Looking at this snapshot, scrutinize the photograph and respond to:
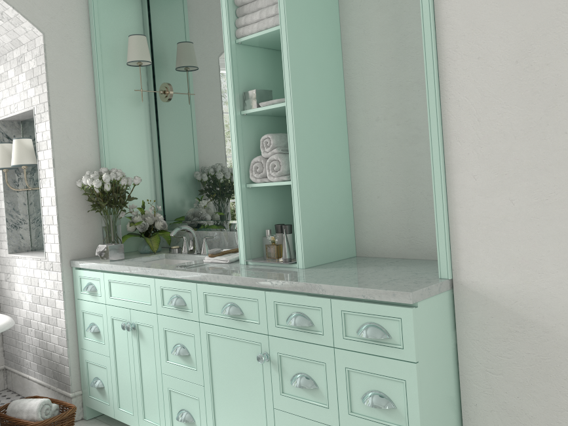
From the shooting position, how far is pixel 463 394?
8.01 ft

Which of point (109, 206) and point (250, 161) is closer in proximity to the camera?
point (250, 161)

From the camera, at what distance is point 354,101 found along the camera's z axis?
3205 millimetres

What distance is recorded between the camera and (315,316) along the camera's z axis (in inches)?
102

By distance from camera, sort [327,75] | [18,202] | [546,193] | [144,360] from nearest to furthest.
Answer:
[546,193]
[327,75]
[144,360]
[18,202]

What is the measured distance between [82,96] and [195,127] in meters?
0.86

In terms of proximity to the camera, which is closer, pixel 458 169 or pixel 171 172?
pixel 458 169

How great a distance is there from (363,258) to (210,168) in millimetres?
1455

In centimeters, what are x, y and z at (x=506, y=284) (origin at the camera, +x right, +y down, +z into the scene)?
(87, 28, 226)

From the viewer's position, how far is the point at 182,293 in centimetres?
327

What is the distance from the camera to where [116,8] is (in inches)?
172

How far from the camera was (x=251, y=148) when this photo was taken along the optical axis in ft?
10.9

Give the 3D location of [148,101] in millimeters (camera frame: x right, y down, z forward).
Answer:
(-1073, -884, 4574)

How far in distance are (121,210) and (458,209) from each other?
254 cm

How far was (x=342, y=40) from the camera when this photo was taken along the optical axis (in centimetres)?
322

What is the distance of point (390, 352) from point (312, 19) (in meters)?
1.77

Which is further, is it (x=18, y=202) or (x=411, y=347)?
(x=18, y=202)

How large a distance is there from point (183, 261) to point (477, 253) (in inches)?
89.8

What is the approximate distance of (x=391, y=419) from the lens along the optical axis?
234cm

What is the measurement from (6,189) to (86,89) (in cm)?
118

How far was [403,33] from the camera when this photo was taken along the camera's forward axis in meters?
2.95

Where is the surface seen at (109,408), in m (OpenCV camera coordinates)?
(-1.16, 1.30, 3.95)

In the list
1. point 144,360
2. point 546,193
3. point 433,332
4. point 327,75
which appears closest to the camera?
point 546,193
